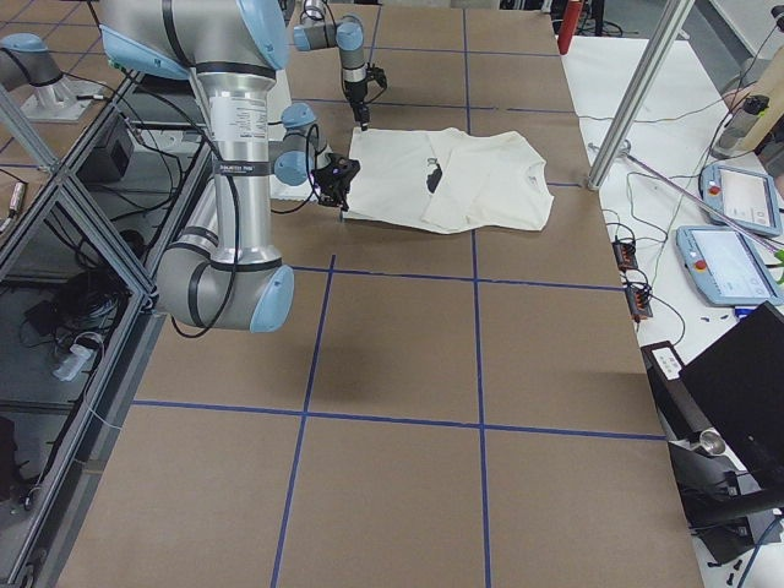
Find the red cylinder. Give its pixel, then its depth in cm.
(572, 18), 198.8 cm
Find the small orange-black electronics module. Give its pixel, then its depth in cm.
(625, 254), 138.2 cm
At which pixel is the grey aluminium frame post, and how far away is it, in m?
(671, 25), 1.027 m
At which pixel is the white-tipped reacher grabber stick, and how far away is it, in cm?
(626, 148), 169.6 cm
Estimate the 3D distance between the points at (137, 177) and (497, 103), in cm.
199.7
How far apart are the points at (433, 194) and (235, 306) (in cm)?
84.3
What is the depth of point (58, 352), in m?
1.892
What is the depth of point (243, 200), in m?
0.704
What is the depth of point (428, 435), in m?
0.996
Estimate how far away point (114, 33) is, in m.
0.632
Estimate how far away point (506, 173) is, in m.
1.473
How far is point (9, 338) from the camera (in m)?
1.953
